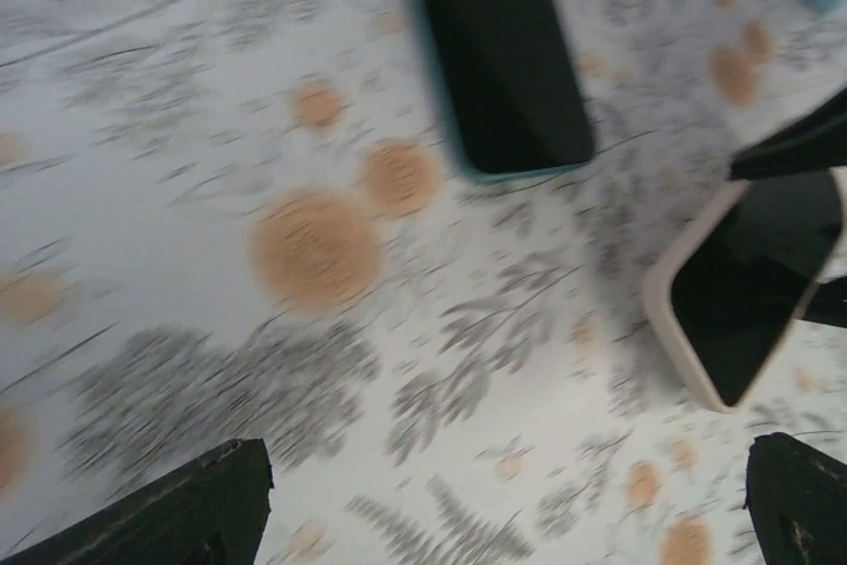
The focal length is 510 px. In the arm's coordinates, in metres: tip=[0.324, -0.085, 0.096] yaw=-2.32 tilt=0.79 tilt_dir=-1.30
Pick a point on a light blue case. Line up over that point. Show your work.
Light blue case: pixel (495, 177)
Spot straight below the gripper: (385, 433)
Offset right in the image: about 0.039 m
Offset up in the image: about 0.098 m
Image right, in the arm's axes = (cos(yaw), sin(yaw)) = (cos(-2.32), sin(-2.32)) = (-0.681, -0.732)
Image up, in the arm's axes = (-sin(yaw), cos(yaw)) = (0.732, -0.681)
Move = offset right * image right + offset up * image up = 0.039 * (-0.681, -0.732) + 0.098 * (0.732, -0.681) = (0.045, -0.095) m
Goal = tip + move = (0.324, -0.085) + (0.045, -0.095) = (0.369, -0.180) m
Distance to move = sqrt(0.045^2 + (-0.095)^2) = 0.105 m
Lined up before the move (within 0.02 m)? 0.105 >= 0.02, so no
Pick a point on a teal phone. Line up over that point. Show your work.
Teal phone: pixel (517, 124)
Spot straight below the gripper: (385, 433)
Offset right in the image: about 0.048 m
Offset up in the image: about 0.123 m
Image right, in the arm's axes = (cos(yaw), sin(yaw)) = (cos(-2.32), sin(-2.32)) = (-0.681, -0.732)
Image up, in the arm's axes = (-sin(yaw), cos(yaw)) = (0.732, -0.681)
Move = offset right * image right + offset up * image up = 0.048 * (-0.681, -0.732) + 0.123 * (0.732, -0.681) = (0.057, -0.119) m
Goal = tip + move = (0.324, -0.085) + (0.057, -0.119) = (0.381, -0.204) m
Distance to move = sqrt(0.057^2 + (-0.119)^2) = 0.132 m
Lined up before the move (within 0.02 m)? 0.132 >= 0.02, so no
